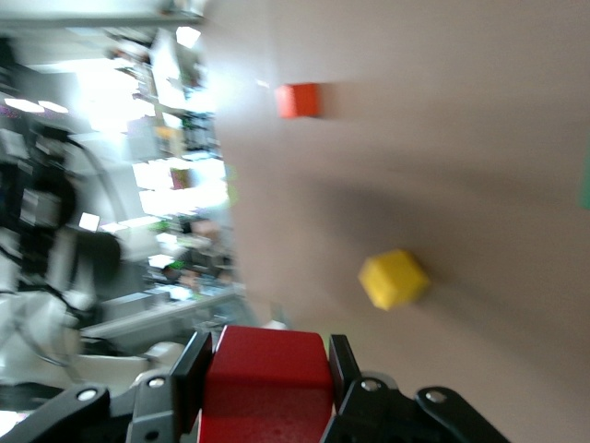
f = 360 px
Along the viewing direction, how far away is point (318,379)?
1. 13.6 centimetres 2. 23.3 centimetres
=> 1. 13.6 centimetres
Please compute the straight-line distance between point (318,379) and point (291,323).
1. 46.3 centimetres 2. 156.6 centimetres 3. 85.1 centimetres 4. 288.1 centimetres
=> 3. 85.1 centimetres
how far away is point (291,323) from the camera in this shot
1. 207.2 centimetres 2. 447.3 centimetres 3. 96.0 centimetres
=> 3. 96.0 centimetres
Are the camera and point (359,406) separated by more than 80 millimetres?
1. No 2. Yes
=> 2. Yes
